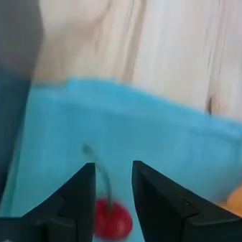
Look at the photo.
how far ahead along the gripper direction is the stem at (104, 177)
About 0.01 metres

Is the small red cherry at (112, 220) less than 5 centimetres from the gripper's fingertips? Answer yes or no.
Yes

